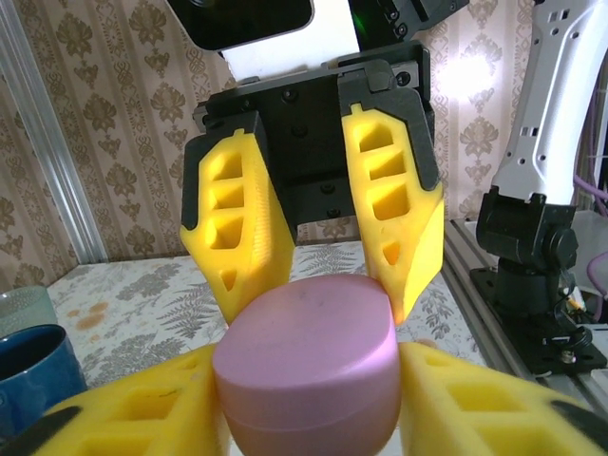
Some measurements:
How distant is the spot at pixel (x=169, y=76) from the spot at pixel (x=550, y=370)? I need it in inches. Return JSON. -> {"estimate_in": 28.2}
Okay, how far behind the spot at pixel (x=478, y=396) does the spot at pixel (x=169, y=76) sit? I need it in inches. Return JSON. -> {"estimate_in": 23.9}
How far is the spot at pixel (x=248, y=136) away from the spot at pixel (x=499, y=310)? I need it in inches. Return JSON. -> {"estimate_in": 16.6}
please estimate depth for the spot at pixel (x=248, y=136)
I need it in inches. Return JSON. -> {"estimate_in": 4.8}
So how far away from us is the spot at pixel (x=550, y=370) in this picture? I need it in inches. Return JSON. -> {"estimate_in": 13.9}
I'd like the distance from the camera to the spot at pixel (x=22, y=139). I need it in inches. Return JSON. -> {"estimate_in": 27.1}
